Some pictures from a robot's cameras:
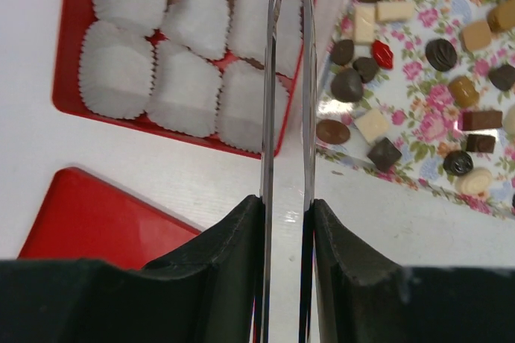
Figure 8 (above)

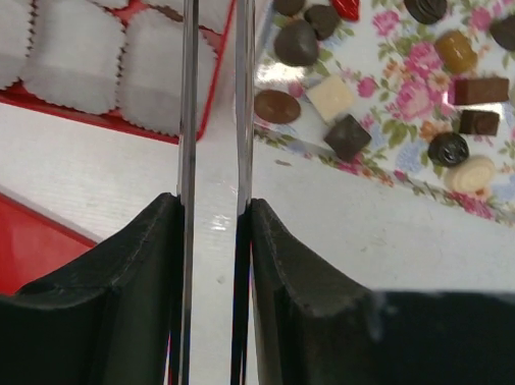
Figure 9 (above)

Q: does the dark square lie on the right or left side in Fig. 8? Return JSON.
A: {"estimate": "right"}
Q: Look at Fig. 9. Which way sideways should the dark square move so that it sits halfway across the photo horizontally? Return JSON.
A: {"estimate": "left"}
